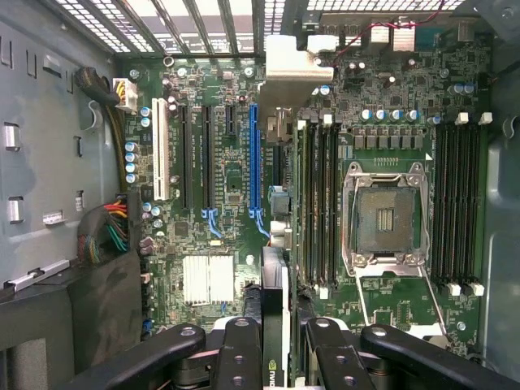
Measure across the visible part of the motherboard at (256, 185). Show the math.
Physical size ≈ 31.5 cm
Endpoints: (127, 180), (484, 195)
Size in pixels = √((484 − 127)² + (195 − 180)²) = 357 px
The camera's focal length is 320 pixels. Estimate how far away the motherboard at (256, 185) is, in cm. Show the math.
Depth = focal length × physical size ÷ size in pixels = 320 × 31.5 ÷ 357 = 28.2 cm
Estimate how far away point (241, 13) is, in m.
0.204
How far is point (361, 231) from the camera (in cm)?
28.5
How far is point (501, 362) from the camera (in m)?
0.268
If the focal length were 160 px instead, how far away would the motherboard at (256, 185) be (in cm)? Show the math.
Depth = focal length × physical size ÷ size in pixels = 160 × 31.5 ÷ 357 = 14.1 cm
